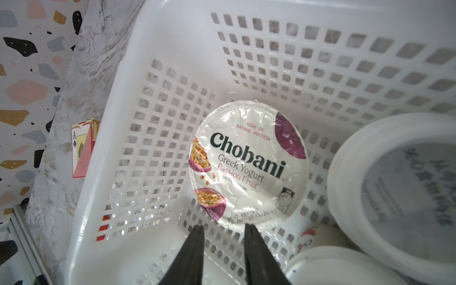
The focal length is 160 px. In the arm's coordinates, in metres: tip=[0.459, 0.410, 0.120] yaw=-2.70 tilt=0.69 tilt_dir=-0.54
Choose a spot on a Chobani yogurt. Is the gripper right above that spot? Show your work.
Chobani yogurt: at (249, 164)
Spot straight below the gripper: (238, 219)
Gap right in the image ≈ 0.009 m
Gap up in the image ≈ 0.037 m
Image right, in the arm's axes = (cos(yaw), sin(yaw)) = (cos(-2.70), sin(-2.70)) = (-0.904, -0.427)
Image up, in the arm's axes = (-sin(yaw), cos(yaw)) = (0.427, -0.904)
Move = gap right × image right + gap up × image up = 0.009 × (-0.904, -0.427) + 0.037 × (0.427, -0.904) = (0.008, -0.037) m
Goal = tip + move = (0.459, 0.410) + (0.008, -0.037) = (0.467, 0.373) m
Length of the move = √(0.008² + (-0.037)²) = 0.038 m
Lined up (within 0.02 m)? 0.038 ≥ 0.02, so no
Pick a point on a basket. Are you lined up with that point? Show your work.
Basket: at (344, 63)
Spot straight below the gripper: (238, 219)
Gap right in the image ≈ 0.066 m
Gap up in the image ≈ 0.091 m
Image right, in the arm's axes = (cos(yaw), sin(yaw)) = (cos(-2.70), sin(-2.70)) = (-0.904, -0.427)
Image up, in the arm's axes = (-sin(yaw), cos(yaw)) = (0.427, -0.904)
Move = gap right × image right + gap up × image up = 0.066 × (-0.904, -0.427) + 0.091 × (0.427, -0.904) = (-0.021, -0.110) m
Goal = tip + move = (0.459, 0.410) + (-0.021, -0.110) = (0.438, 0.300) m
Length of the move = √((-0.021)² + (-0.110)²) = 0.112 m
Lined up (within 0.02 m)? 0.112 ≥ 0.02, so no
